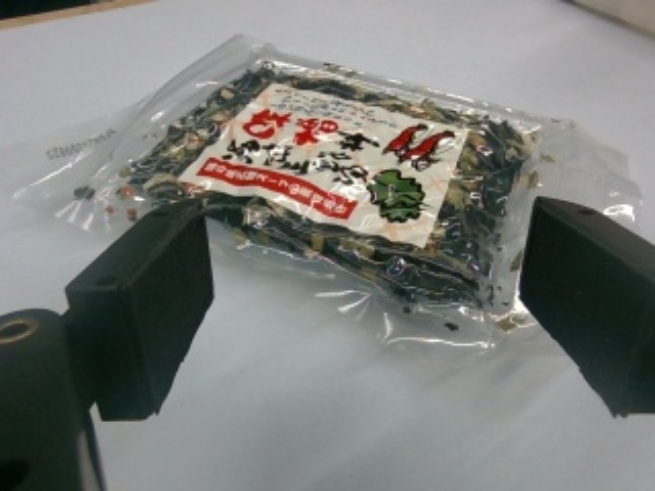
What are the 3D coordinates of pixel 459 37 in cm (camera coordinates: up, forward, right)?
(16.6, 35.0, 10.5)

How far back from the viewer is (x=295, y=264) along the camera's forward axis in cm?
18.8

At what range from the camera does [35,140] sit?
0.825 feet

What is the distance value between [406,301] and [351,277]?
0.023 m

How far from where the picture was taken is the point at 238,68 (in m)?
0.290

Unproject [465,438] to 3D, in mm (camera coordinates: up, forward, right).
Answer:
(-64, 146, 46)

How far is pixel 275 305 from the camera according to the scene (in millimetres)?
180

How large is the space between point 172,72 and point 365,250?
8.46 inches

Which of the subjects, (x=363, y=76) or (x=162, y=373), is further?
(x=363, y=76)

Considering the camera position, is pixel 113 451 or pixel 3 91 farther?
pixel 3 91

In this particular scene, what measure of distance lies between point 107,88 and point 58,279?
15.8 centimetres

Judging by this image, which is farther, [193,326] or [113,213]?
[113,213]

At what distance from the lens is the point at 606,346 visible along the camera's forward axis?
8.1cm

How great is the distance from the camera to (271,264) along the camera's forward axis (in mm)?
192

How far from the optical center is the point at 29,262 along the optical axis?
194mm

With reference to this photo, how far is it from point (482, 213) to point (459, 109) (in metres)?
0.095

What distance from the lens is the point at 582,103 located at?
0.946ft
